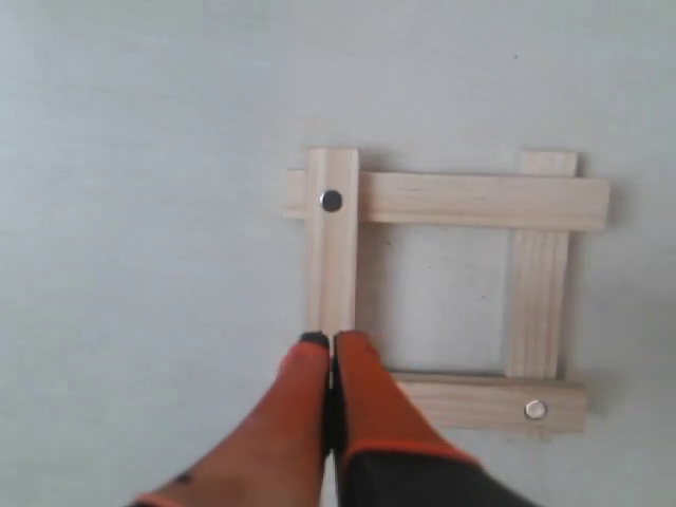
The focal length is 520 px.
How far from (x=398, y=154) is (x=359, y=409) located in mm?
123

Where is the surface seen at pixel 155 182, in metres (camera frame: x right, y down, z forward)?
(-0.067, -0.019, 0.193)

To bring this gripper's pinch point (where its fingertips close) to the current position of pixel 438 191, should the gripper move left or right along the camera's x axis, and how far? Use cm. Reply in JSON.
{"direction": "right", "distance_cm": 3.7}

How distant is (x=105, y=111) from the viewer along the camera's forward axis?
18.8 centimetres

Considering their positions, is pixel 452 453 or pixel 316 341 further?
pixel 316 341

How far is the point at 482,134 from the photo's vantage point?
0.625ft

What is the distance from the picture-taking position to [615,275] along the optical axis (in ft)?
0.659

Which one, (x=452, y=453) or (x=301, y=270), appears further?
(x=301, y=270)

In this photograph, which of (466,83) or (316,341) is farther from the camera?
(466,83)

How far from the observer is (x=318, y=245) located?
183mm

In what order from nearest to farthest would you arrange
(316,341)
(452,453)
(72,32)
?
(452,453) → (316,341) → (72,32)

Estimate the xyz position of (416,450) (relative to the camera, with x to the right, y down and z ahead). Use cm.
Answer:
(1.1, 3.0, 7.2)

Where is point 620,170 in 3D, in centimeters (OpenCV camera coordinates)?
(10.4, -2.3, 19.3)

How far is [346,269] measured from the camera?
7.26 inches

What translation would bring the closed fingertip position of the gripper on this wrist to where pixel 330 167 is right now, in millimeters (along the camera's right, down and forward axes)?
(-2, -54, 59)

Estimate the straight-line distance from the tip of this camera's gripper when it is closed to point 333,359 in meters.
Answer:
0.018

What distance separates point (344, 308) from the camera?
18.8 cm

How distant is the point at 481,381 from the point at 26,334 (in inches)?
6.90

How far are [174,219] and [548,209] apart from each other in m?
0.135

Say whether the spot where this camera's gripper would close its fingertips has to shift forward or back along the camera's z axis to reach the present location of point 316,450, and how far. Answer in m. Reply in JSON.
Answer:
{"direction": "back", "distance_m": 0.048}

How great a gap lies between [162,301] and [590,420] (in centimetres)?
17.7

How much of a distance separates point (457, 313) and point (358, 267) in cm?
4.3

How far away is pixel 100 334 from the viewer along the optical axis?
0.204m

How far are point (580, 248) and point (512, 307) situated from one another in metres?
0.035

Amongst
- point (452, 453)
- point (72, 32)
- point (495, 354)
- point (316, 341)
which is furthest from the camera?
point (495, 354)

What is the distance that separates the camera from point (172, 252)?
0.650ft

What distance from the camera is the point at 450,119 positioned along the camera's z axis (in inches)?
7.46
